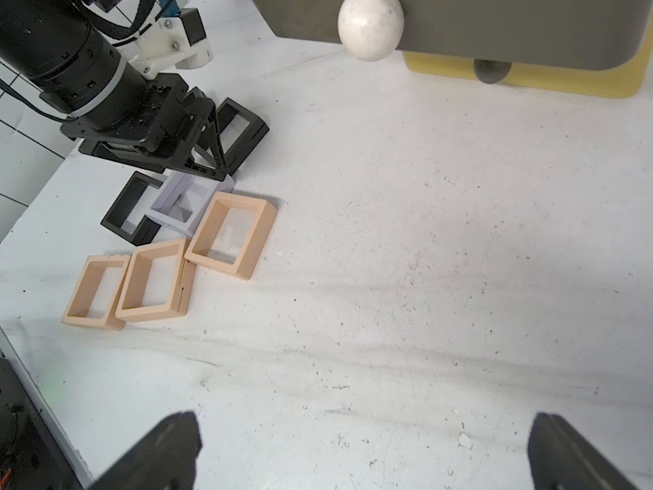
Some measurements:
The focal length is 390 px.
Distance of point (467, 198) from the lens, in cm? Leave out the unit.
29.9
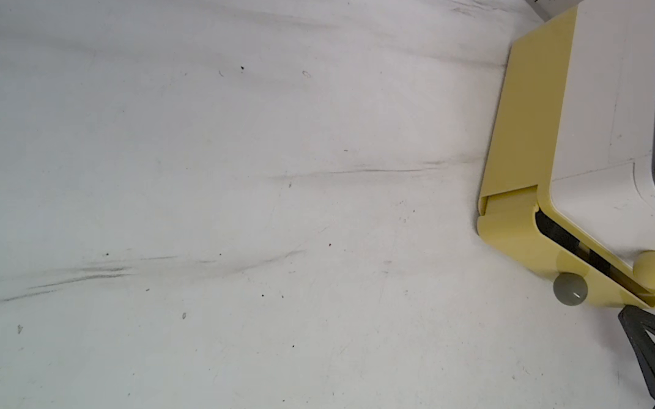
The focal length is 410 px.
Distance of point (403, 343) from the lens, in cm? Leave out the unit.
31.0
